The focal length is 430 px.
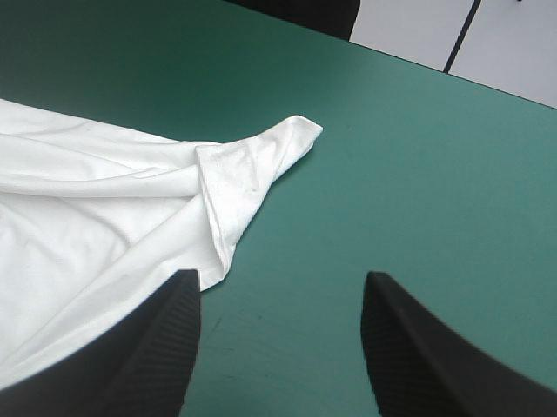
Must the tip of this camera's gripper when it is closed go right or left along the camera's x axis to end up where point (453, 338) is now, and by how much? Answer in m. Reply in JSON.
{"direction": "right", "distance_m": 0.033}

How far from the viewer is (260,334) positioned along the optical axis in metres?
0.389

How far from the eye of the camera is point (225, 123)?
49.6cm

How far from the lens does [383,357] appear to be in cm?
10.2

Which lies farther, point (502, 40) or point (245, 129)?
point (502, 40)

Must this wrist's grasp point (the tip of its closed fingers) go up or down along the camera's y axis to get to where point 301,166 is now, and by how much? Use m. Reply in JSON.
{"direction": "up", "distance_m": 0.057}

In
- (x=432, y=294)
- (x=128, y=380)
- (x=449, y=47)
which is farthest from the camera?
(x=449, y=47)

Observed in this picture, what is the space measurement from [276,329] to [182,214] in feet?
0.476

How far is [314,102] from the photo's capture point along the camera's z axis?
52.8 centimetres

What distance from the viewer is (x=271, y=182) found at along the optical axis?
46.1 centimetres

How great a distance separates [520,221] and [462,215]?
6.6 cm

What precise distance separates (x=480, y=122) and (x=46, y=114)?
1.679 feet

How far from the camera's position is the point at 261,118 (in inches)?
19.95

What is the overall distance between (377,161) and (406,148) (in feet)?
0.141

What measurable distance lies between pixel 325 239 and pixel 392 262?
71 mm

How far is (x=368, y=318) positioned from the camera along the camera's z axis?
0.115 m

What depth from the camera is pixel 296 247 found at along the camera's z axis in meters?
0.434

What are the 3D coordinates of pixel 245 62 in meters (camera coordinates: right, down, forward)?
(-0.040, -0.159, 0.546)

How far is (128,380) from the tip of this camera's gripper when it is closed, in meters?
0.059

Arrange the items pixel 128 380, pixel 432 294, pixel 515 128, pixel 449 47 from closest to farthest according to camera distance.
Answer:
pixel 128 380 < pixel 432 294 < pixel 515 128 < pixel 449 47

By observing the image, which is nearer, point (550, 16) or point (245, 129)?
point (245, 129)

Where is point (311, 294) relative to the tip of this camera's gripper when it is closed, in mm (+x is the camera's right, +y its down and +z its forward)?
(31, 69, 289)

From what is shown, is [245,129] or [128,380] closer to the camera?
[128,380]

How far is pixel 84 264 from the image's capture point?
40.0 centimetres

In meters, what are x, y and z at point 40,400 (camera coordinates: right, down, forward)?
(-0.034, 0.030, 0.061)

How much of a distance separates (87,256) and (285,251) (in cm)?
18.6

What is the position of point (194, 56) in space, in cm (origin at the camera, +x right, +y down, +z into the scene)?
(-10.4, -16.5, 54.0)
